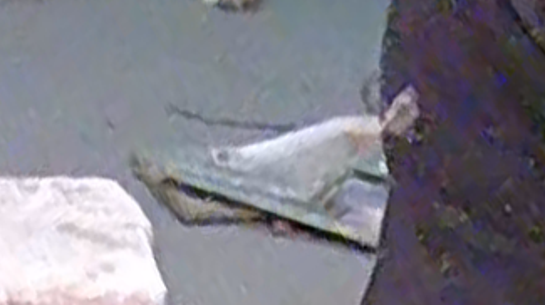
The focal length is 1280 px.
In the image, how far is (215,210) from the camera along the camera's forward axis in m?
1.105

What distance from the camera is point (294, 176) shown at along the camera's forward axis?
1.129 metres

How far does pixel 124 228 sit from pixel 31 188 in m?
0.084

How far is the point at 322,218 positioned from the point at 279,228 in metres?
0.040

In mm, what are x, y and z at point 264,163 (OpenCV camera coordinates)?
(-8, 10, 1155)

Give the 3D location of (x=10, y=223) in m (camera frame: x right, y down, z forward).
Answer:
(-0.177, 0.048, 0.854)

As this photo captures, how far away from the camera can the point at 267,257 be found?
1.042m

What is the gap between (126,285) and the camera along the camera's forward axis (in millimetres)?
782

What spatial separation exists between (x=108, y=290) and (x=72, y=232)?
104mm

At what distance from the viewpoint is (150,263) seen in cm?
80.6

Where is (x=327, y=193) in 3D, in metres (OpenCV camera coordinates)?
(0.047, 0.035, 1.103)

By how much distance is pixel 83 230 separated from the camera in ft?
2.842

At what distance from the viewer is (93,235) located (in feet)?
2.833

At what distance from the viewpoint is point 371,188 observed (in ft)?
3.604

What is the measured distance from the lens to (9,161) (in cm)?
178.5

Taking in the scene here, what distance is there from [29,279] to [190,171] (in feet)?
1.254

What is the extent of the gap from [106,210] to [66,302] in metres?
0.140
